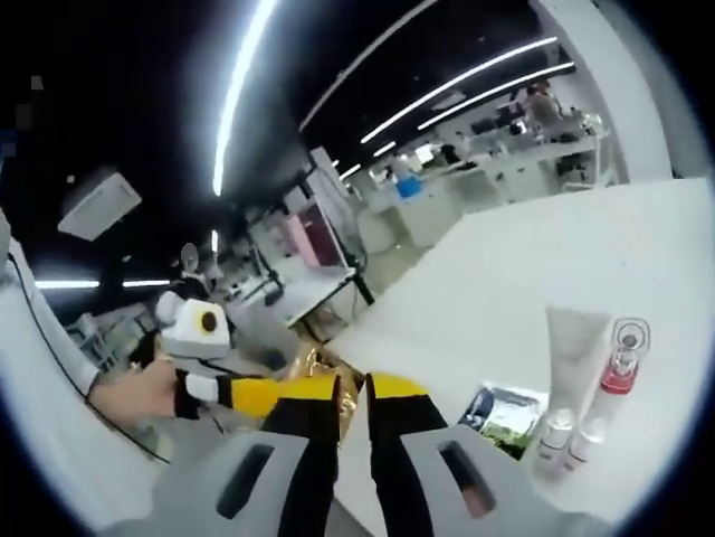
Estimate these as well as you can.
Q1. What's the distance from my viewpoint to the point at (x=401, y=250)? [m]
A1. 3.572

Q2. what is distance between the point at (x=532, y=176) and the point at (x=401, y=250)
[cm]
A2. 224.4

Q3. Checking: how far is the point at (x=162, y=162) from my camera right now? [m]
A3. 1.958

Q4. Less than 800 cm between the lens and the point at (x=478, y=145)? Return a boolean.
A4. true

